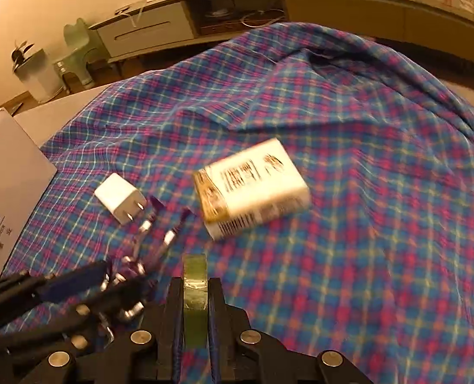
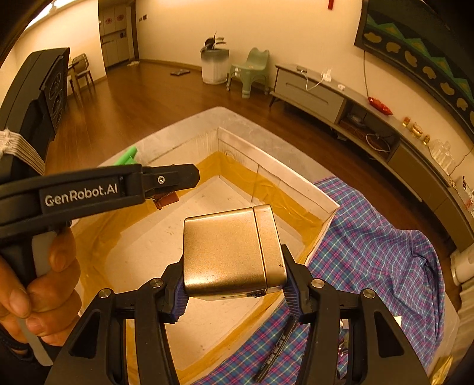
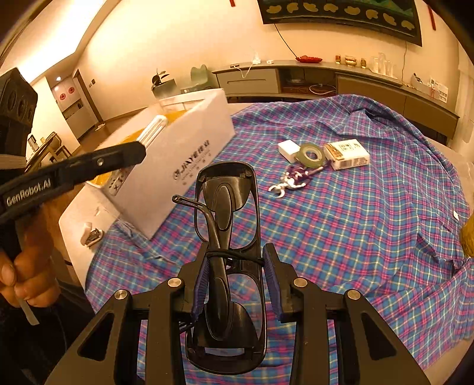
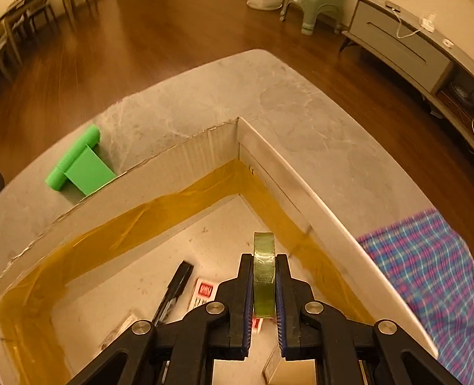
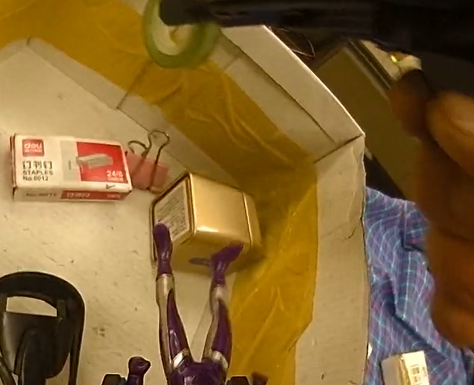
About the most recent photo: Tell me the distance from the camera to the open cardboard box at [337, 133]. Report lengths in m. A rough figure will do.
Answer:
0.25 m
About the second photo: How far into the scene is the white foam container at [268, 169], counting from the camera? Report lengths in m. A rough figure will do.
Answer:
0.25 m
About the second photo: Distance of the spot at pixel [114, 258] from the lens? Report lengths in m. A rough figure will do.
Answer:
0.25 m
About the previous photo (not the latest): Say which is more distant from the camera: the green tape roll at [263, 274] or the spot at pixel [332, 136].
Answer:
the spot at pixel [332, 136]
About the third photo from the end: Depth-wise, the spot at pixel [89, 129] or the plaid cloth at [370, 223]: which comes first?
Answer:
the plaid cloth at [370, 223]
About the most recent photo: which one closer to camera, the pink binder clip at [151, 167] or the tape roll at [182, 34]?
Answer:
the tape roll
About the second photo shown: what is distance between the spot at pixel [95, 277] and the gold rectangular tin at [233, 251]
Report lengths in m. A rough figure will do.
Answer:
0.25 m
